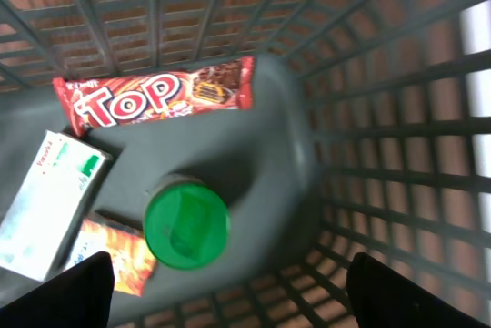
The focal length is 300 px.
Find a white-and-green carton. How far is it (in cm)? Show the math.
Location: (67, 164)
Edge pixels: (14, 271), (80, 141)
Apparent size = √((80 - 14)² + (271 - 141)²) = 146 px
Physical size ≈ 12.2 cm
Distance from the camera = focal length · physical size / apparent size = 300 · 12.2 / 146 = 25.1 cm
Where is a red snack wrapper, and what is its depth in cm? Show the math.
Location: (130, 99)
Edge pixels: (63, 107), (251, 86)
Apparent size = √((251 - 63)² + (107 - 86)²) = 189 px
Physical size ≈ 17.5 cm
Distance from the camera = focal length · physical size / apparent size = 300 · 17.5 / 189 = 27.8 cm
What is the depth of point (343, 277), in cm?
27.8
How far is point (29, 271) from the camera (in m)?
0.25
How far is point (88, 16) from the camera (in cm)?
16.0
